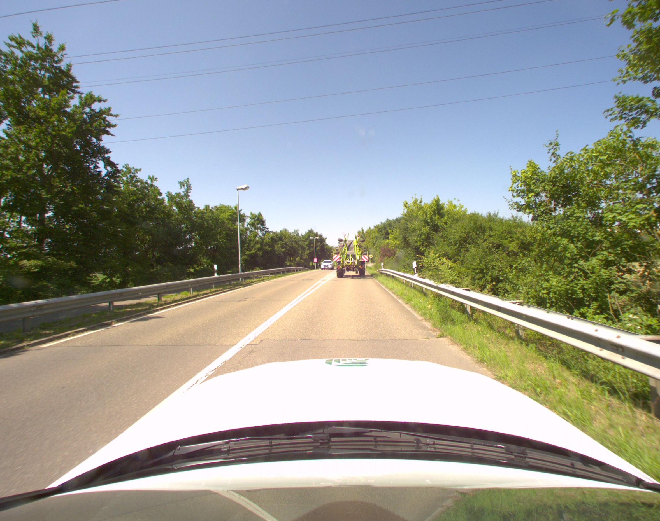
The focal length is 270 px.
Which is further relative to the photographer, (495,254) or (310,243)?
(310,243)

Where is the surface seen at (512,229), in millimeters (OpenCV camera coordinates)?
(5882, -992, 8431)

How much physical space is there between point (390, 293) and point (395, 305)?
2.93m

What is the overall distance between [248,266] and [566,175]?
36.3 metres

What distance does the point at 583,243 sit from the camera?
17.5 feet

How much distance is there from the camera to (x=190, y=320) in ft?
22.5

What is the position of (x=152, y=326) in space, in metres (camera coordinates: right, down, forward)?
(-3.86, 1.43, 6.16)

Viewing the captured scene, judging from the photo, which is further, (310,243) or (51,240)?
(310,243)

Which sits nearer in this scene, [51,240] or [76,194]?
[76,194]

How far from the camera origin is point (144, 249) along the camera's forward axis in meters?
20.7

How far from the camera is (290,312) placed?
24.8ft

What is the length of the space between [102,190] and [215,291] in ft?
26.8

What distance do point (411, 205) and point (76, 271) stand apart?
21569 millimetres

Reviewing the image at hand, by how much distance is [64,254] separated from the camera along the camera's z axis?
1244 centimetres

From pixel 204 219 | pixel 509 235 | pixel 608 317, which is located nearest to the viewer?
pixel 608 317

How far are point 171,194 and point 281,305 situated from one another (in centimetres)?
1569

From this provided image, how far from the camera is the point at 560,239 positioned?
17.5ft

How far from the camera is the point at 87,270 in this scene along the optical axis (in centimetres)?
1361

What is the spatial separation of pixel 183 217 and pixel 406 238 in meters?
16.0

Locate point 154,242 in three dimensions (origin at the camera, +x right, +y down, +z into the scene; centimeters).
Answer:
(-1256, -131, 2016)

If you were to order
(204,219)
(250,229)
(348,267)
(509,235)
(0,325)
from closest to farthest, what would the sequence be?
(0,325) → (509,235) → (348,267) → (204,219) → (250,229)

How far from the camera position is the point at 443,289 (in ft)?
23.2

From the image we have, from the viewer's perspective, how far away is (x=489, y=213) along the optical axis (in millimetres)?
10493
